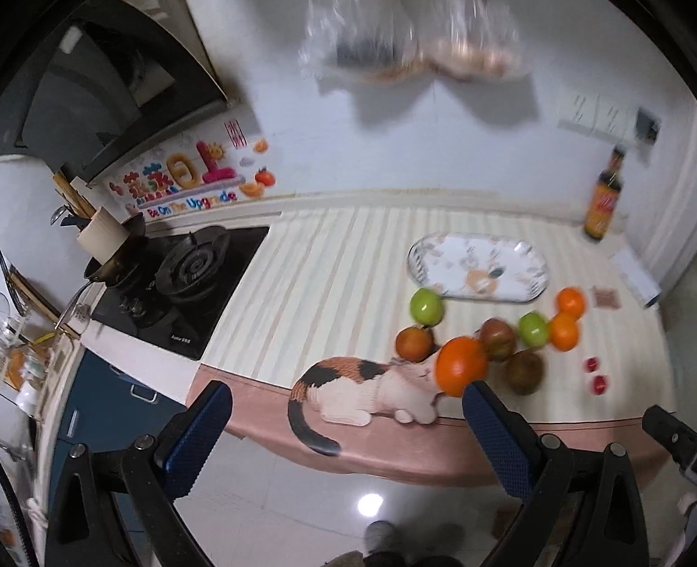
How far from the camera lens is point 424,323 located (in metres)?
0.430

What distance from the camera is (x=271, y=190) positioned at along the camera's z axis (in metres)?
0.729

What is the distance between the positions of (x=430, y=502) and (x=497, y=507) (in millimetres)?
284

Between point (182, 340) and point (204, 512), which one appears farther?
point (204, 512)

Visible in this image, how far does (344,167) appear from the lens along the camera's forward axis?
0.628 m

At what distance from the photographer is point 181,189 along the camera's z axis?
0.778 meters

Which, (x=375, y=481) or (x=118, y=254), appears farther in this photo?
(x=375, y=481)

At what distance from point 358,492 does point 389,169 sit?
112.3cm

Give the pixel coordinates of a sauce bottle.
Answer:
(603, 209)

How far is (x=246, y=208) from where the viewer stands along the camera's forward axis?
77.9 centimetres

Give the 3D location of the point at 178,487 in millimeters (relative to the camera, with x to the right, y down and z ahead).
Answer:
(-53, 62, 56)

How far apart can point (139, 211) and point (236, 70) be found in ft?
2.615

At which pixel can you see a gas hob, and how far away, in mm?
[181, 282], 635 mm

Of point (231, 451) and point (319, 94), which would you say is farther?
point (231, 451)

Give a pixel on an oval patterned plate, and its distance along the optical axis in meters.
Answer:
(478,274), 0.486 meters

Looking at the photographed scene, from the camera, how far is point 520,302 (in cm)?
43.4

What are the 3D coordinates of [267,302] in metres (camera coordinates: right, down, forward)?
(-0.165, 0.039, 0.557)

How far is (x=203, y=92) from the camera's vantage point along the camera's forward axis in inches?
16.53

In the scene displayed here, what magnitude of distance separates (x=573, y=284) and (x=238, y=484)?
1442mm

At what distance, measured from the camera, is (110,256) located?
625 millimetres

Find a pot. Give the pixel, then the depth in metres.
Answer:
[113, 260], 0.640 metres
